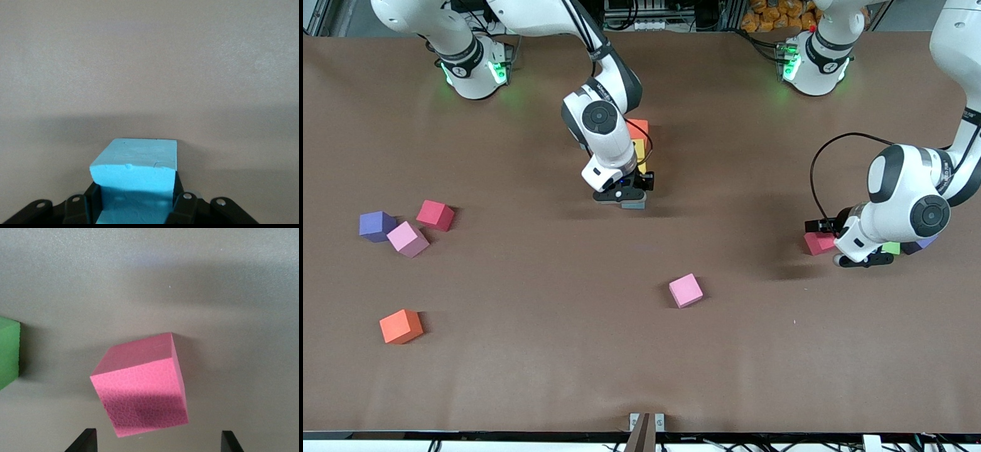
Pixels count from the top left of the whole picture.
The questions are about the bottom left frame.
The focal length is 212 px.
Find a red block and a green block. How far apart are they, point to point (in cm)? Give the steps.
Red block: pixel (143, 385), depth ≈ 15.2 cm
Green block: pixel (6, 352), depth ≈ 18.0 cm
Offset across the image ≈ 12.4 cm
Depth offset = 18.0 − 15.2 = 2.8 cm
Straight-line distance = √(offset across the image² + depth offset²) = √(12.4² + 2.8²) = 12.7 cm
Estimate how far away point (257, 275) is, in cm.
17.8
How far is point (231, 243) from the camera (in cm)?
16.7
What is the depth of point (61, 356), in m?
0.203
